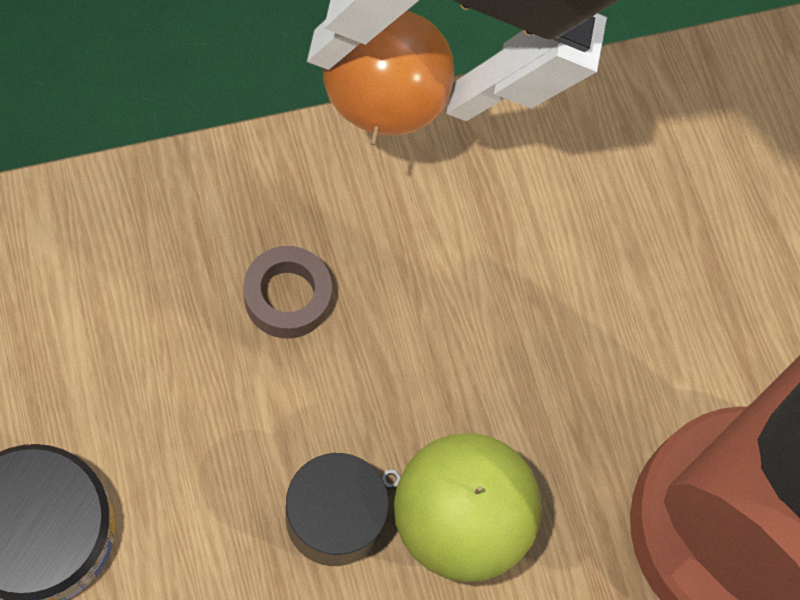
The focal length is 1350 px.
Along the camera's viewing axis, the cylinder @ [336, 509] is 729 mm out.
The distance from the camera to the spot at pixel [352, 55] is 717 mm.
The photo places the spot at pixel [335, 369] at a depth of 797 mm.
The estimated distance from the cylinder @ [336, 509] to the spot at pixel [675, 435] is 198 mm.
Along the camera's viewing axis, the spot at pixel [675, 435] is 767 mm out.
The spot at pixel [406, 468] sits 733 mm from the camera.
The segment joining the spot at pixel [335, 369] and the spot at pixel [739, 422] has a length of 243 mm.
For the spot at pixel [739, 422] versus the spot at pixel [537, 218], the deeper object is the spot at pixel [537, 218].
